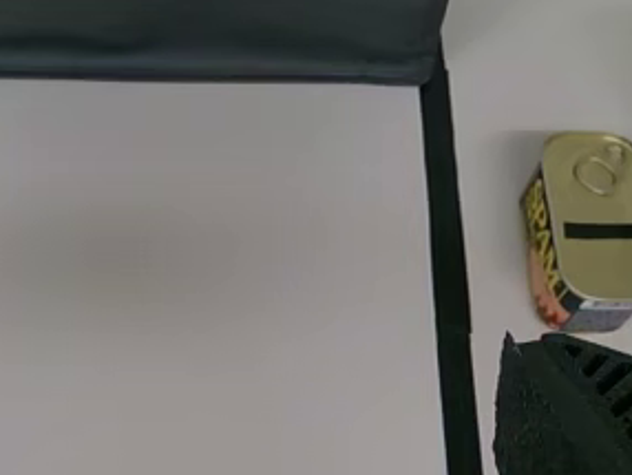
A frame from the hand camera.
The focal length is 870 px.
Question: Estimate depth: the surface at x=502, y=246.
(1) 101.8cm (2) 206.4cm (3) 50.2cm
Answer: (3)

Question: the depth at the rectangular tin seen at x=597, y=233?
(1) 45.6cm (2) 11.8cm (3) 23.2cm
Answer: (1)

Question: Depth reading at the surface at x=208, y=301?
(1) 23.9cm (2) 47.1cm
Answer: (2)

